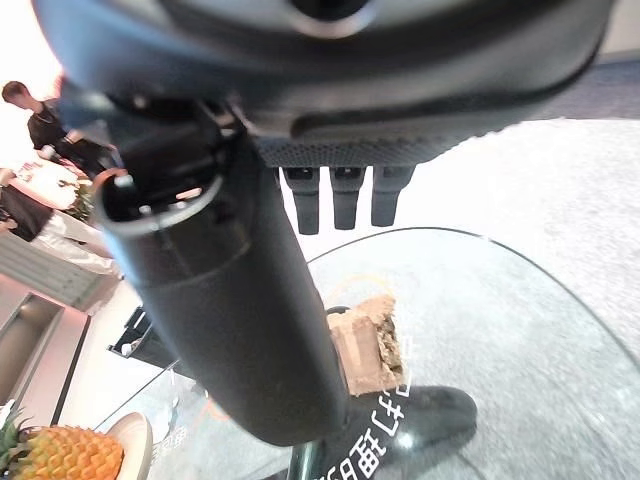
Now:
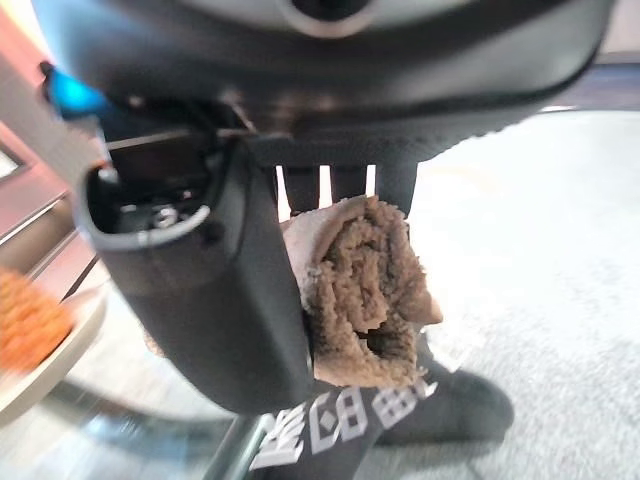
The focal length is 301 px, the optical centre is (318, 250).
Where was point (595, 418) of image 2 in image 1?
[532, 390]
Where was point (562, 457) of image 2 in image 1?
[518, 427]
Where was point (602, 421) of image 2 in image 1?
[537, 391]
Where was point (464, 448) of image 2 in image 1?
[452, 442]
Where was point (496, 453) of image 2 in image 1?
[474, 438]
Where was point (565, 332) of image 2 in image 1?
[498, 325]
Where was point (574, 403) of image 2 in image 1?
[516, 382]
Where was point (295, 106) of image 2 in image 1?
on the gripper
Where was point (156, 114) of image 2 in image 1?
on the gripper
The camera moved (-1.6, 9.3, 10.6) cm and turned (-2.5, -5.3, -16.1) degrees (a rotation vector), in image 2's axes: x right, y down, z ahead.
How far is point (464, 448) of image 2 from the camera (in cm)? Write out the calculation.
Same point in image 1: (452, 442)
Lens distortion: small
With the camera's turn undone = (452, 442) rotated by (2.5, 5.3, 16.1) degrees = (423, 464)
Parallax in x = 423 - 464 = -41 px
Pixels from centre = 423 - 318 = 105 px
Depth = (focal length * move right - pixels from centre * move ahead) / parallax = (301 * (-1.6) - 105 * 10.6) / (-41) = (-481.6 - 1113) / (-41) = -1594.6 / (-41) = 38.9 cm
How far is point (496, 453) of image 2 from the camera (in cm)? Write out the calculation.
Same point in image 1: (474, 438)
Lens distortion: small
With the camera's turn undone = (474, 438) rotated by (2.5, 5.3, 16.1) degrees = (447, 468)
Parallax in x = 447 - 496 = -49 px
Pixels from centre = 447 - 318 = 129 px
Depth = (focal length * move right - pixels from centre * move ahead) / parallax = (301 * (-1.6) - 129 * 10.6) / (-49) = (-481.6 - 1367.4) / (-49) = -1849 / (-49) = 37.7 cm
